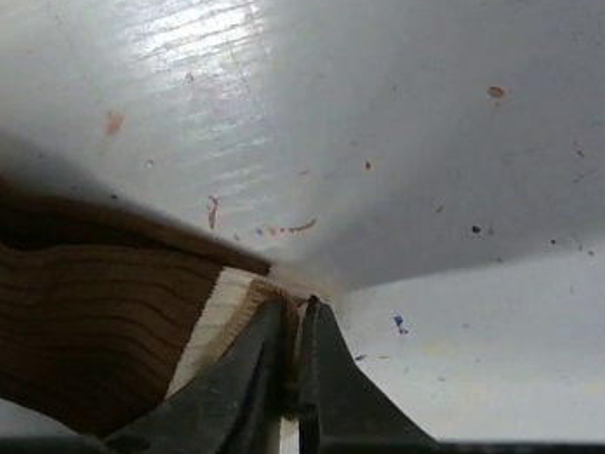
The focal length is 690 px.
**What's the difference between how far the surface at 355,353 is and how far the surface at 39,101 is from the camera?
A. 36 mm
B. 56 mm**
A. 36 mm

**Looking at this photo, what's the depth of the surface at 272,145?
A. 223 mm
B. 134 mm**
B. 134 mm

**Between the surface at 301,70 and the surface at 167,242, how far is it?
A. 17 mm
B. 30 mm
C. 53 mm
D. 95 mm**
C. 53 mm

